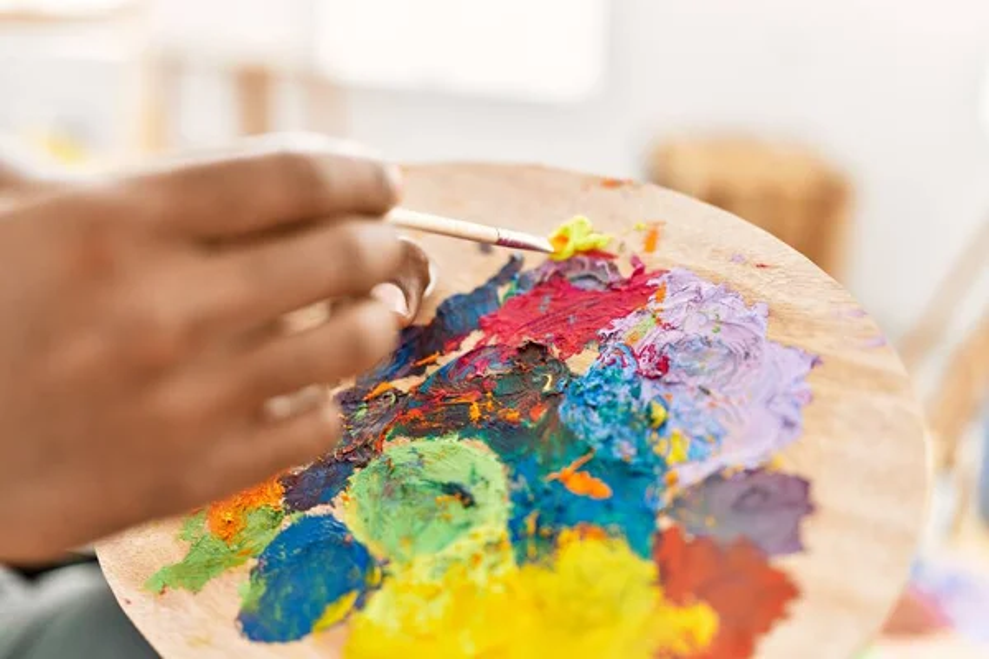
The blue paint blob at (442, 328) has a depth from the camera of 47.1 cm.
From the image, the width of the paintbrush is estimated at 0.5 cm.
The estimated distance from the green paint blob at (426, 496) to the blue paint blob at (442, 328) is 7.0 cm.
